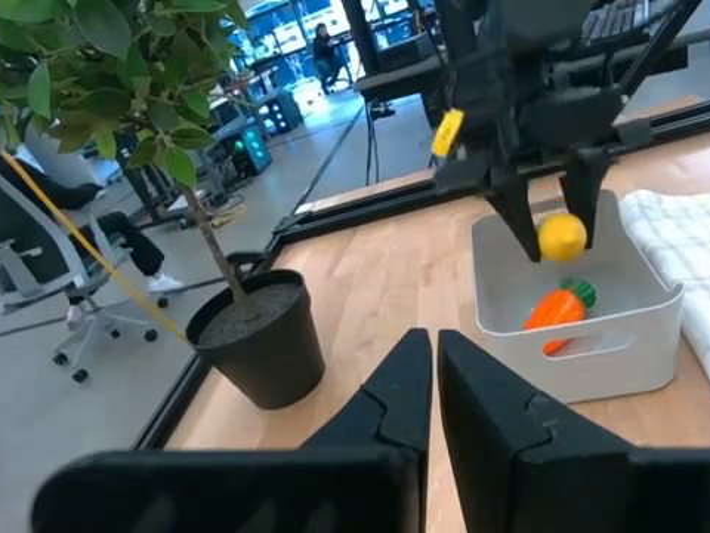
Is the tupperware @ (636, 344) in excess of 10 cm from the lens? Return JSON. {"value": true}
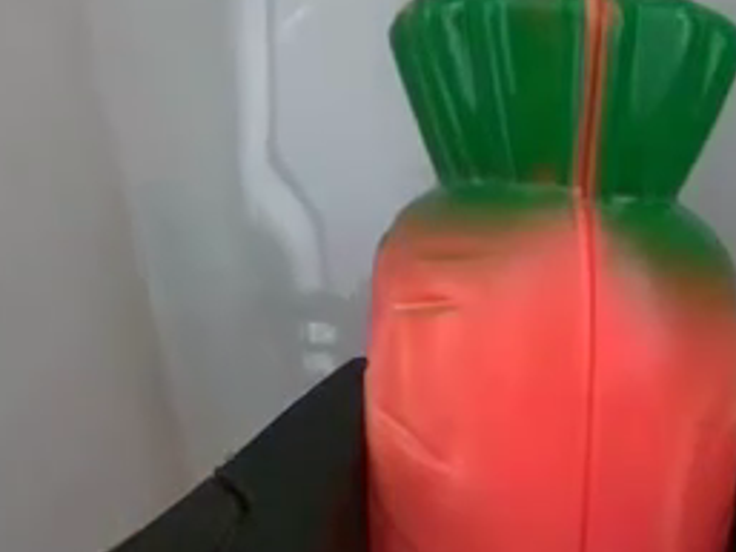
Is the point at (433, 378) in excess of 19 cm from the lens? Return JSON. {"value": false}
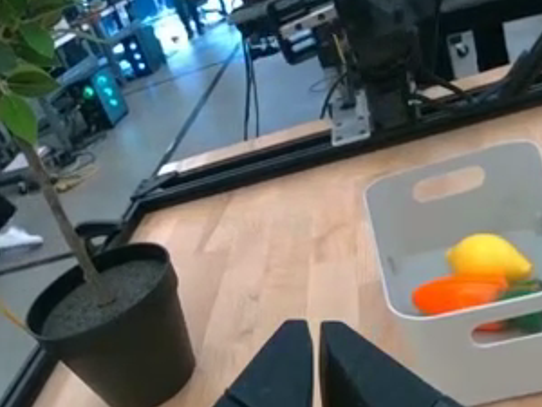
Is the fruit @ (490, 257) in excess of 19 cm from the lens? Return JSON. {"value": true}
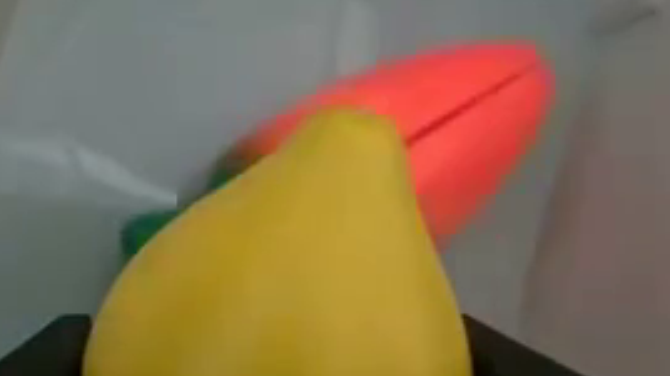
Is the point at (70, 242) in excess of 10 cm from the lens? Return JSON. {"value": true}
